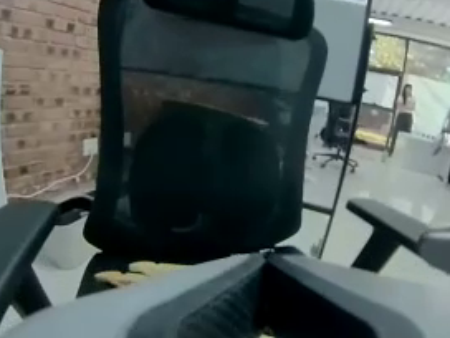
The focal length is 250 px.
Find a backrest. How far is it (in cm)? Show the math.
Pixel: (212, 50)
Opposite edges: (101, 95), (311, 108)
Size in the image = sqrt((311 - 101)**2 + (108 - 95)**2) = 210 px
Actual size ~ 42.6 cm
Depth = focal length * actual size / size in the image = 250 * 42.6 / 210 = 50.7 cm
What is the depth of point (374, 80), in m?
4.459
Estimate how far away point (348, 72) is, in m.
0.819
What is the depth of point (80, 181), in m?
1.159
